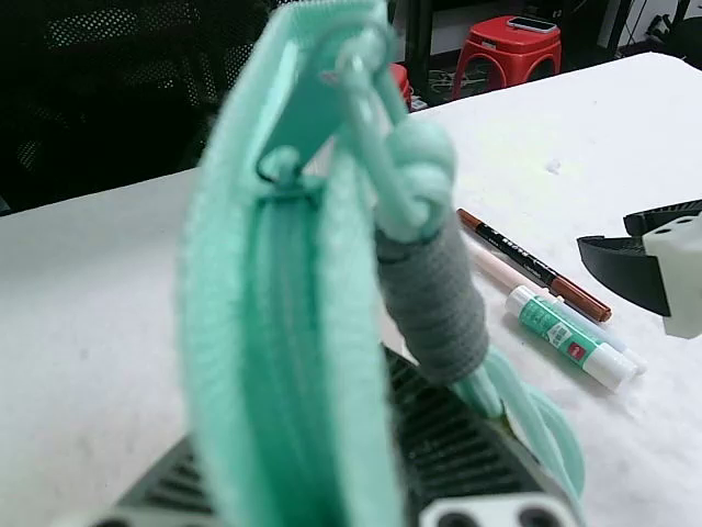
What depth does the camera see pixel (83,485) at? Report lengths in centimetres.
26.9
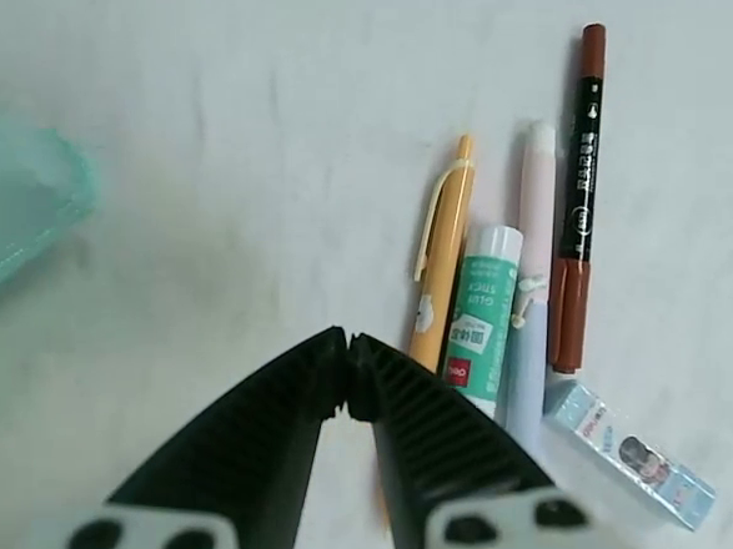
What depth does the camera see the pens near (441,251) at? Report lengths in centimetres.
22.8
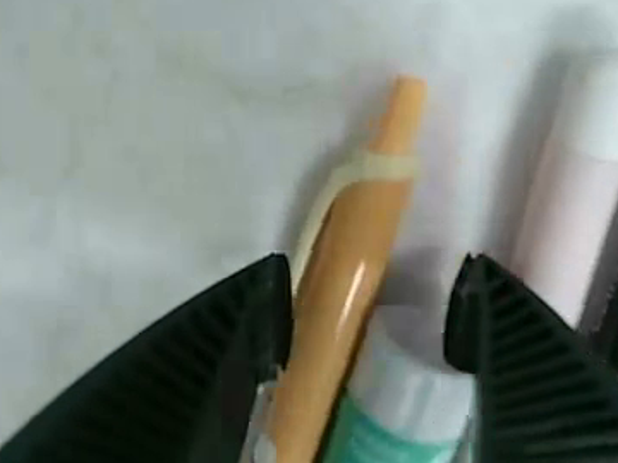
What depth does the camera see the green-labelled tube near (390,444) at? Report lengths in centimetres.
14.6
